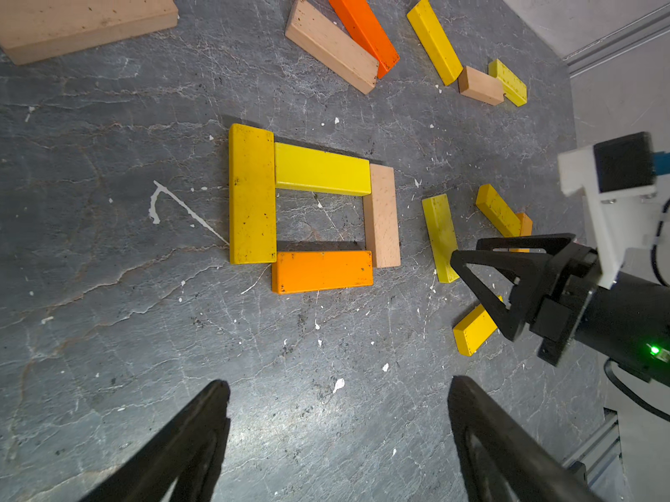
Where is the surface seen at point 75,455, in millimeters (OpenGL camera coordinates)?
(-134, -99, -151)

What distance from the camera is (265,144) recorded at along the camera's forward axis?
0.198m

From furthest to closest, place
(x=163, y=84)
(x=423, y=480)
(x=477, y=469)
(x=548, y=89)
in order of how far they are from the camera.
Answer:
(x=548, y=89)
(x=423, y=480)
(x=163, y=84)
(x=477, y=469)

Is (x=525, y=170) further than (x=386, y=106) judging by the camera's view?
Yes

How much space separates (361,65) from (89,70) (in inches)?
7.82

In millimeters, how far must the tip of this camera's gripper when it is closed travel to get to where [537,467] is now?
56

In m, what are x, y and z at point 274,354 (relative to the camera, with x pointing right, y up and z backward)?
(-0.044, -0.070, -0.208)

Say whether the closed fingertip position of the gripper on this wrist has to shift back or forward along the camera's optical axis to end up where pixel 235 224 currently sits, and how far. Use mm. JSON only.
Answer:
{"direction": "forward", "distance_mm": 87}

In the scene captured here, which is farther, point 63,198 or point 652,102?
point 652,102

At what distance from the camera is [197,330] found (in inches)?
7.19

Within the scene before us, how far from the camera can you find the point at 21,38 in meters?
0.136

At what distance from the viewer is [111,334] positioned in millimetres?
160

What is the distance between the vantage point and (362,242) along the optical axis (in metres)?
0.257

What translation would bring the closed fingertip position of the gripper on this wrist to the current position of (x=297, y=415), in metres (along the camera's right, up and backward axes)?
(-0.029, -0.068, -0.117)

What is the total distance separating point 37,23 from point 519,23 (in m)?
0.642

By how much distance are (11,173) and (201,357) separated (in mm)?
133

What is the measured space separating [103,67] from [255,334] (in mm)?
180

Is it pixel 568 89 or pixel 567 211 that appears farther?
pixel 568 89

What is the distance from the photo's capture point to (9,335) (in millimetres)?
140

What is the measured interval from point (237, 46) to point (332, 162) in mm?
106

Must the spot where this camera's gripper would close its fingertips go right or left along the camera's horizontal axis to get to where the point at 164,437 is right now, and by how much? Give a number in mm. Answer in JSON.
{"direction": "left", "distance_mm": 44}

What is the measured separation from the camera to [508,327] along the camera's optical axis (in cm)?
21.7

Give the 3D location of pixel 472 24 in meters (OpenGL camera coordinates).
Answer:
(0.197, 0.305, -0.388)

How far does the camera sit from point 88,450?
153 millimetres

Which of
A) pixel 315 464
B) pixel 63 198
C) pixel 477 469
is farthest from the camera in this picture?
pixel 315 464

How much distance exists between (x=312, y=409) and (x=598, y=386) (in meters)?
0.636

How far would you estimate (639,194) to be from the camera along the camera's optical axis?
0.558ft
